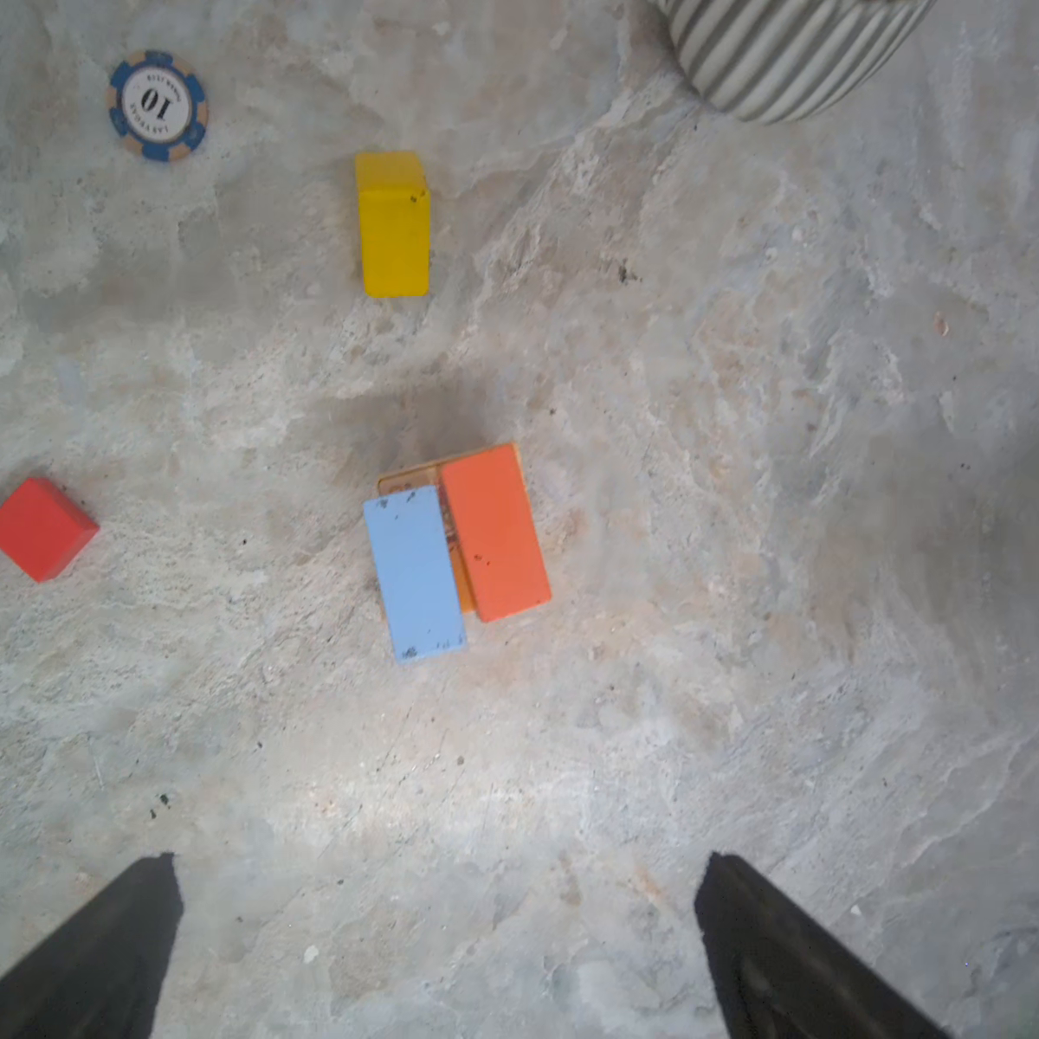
Input: Which direction, left or right from the camera's perspective, does the blue block seen at (401, 517) travel if someone pushes it directly toward the red-orange block seen at (37, 528)?
Output: left
Input: Which direction, right or left, would the red-orange block seen at (37, 528) need to go to end up on the other side of the yellow block seen at (395, 203) as seen by the camera?
Output: right
